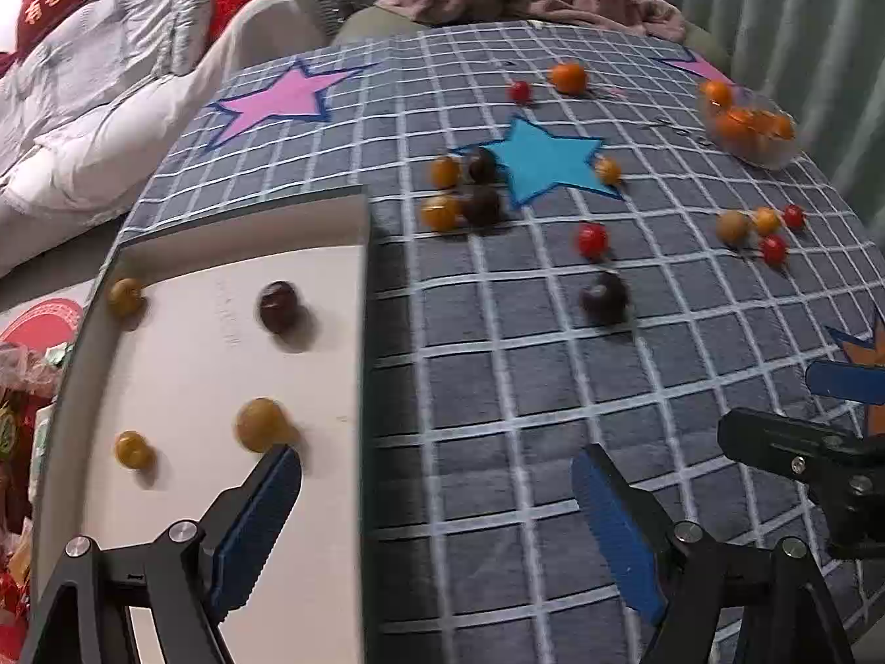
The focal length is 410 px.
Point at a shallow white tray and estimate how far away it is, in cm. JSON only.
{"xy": [305, 570], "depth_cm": 15.3}
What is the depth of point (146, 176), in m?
0.906
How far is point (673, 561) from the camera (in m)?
0.065
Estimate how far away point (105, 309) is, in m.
0.223
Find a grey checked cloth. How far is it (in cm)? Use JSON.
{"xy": [498, 390], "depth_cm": 19.4}
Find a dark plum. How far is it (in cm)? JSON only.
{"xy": [278, 305], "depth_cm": 20.4}
